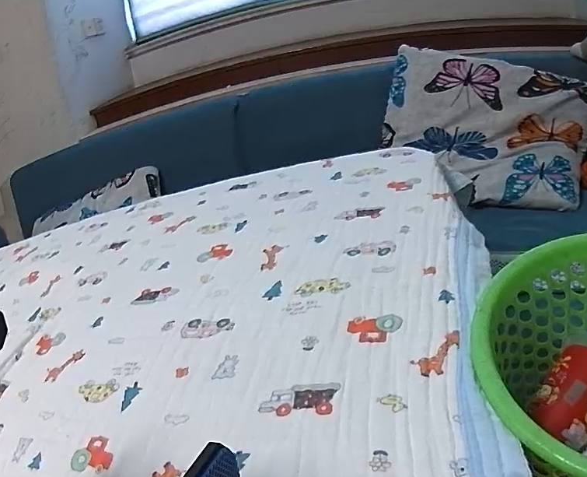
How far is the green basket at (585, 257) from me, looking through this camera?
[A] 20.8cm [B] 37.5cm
B
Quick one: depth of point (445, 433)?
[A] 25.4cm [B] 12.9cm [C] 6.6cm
A
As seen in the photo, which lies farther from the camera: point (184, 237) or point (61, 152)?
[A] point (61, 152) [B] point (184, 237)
A
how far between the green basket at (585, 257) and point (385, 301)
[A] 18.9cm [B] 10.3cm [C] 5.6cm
A
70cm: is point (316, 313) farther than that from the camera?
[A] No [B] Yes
A
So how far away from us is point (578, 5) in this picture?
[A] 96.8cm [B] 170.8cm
B
